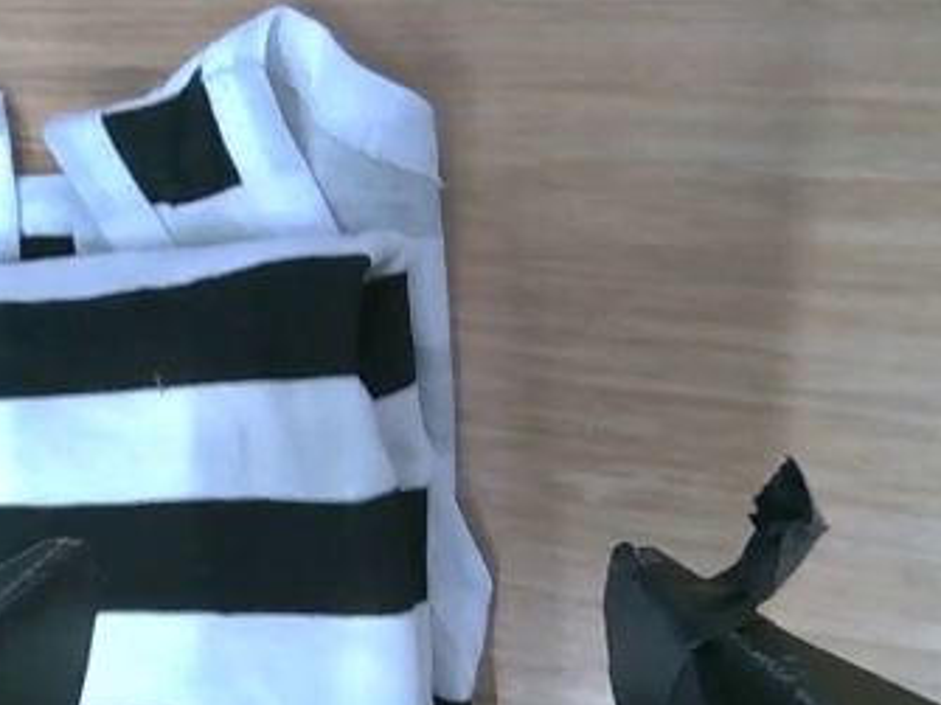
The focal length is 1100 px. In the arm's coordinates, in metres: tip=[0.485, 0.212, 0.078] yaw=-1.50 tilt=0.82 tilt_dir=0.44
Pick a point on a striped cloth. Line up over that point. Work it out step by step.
Striped cloth: at (206, 397)
Spot straight below the gripper: (403, 541)
Offset right in the image ~ -0.033 m
Offset up in the image ~ 0.022 m
Image right, in the arm's axes = (cos(yaw), sin(yaw)) = (cos(-1.50), sin(-1.50)) = (0.071, -0.997)
Image up, in the arm's axes = (-sin(yaw), cos(yaw)) = (0.997, 0.071)
Move = offset right * image right + offset up * image up = -0.033 * (0.071, -0.997) + 0.022 * (0.997, 0.071) = (0.020, 0.034) m
New position = tip + move = (0.485, 0.212) + (0.020, 0.034) = (0.505, 0.246) m
Distance to move = sqrt(0.020**2 + 0.034**2) = 0.039 m
Already lined up (within 0.02 m)? 0.039 >= 0.02, so no
